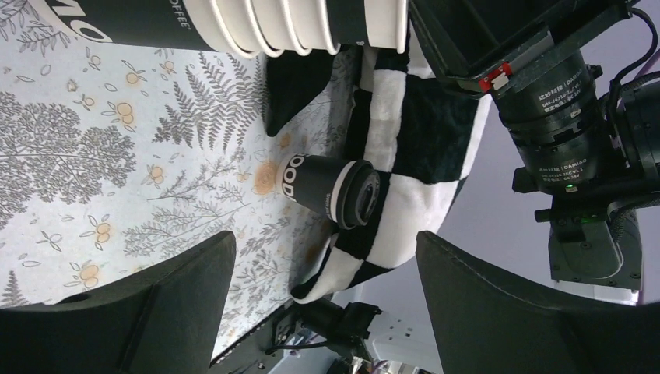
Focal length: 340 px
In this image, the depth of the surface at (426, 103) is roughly 45.0 centimetres.
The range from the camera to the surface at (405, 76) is 44.2 centimetres.
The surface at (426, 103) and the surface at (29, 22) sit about 39.8 centimetres from each other.
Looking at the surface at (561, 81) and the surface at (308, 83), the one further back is the surface at (308, 83).
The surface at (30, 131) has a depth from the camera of 20.9 centimetres.
